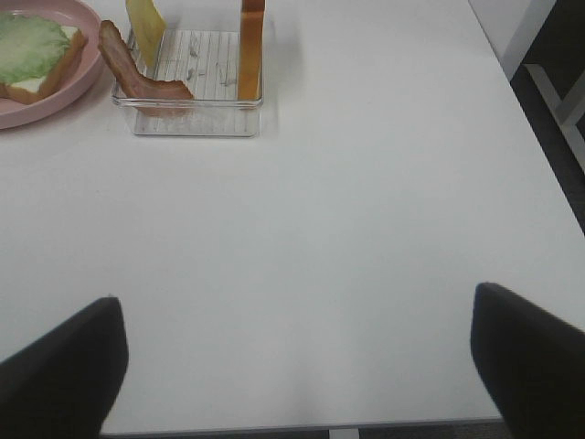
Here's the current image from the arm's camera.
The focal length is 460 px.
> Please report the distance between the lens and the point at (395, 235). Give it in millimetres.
Depth: 394 millimetres.
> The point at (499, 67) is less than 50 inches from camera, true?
yes
